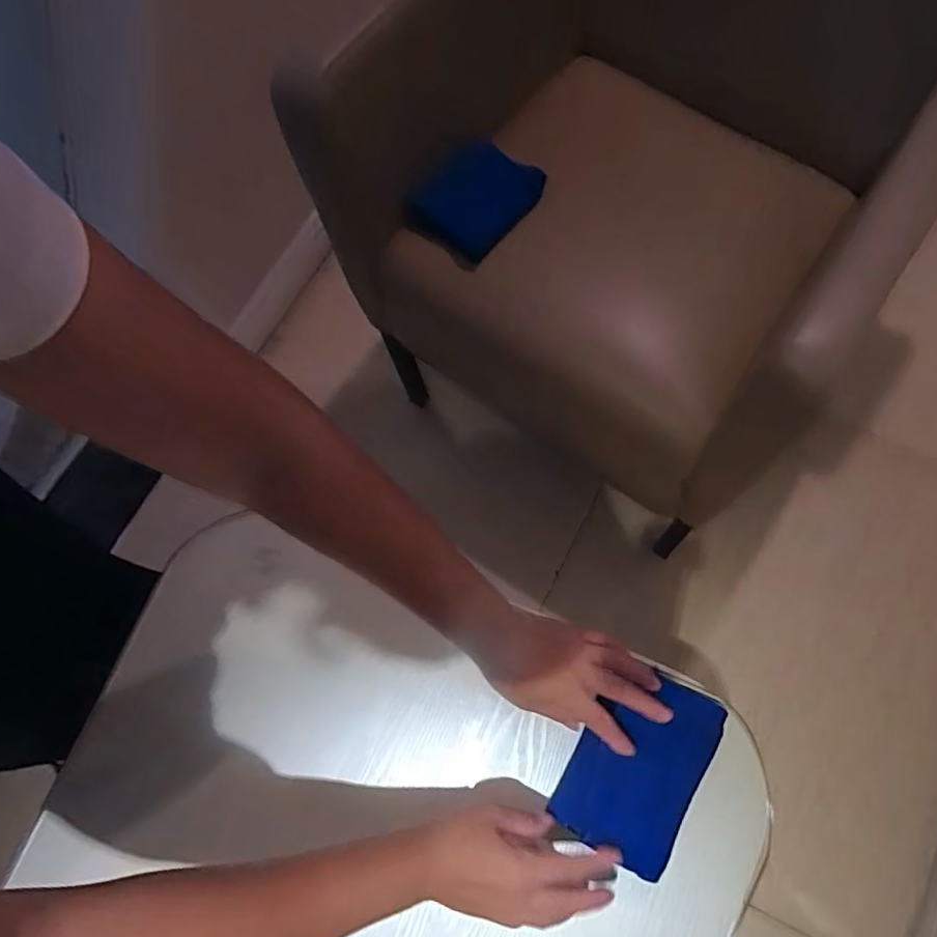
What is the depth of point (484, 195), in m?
0.749
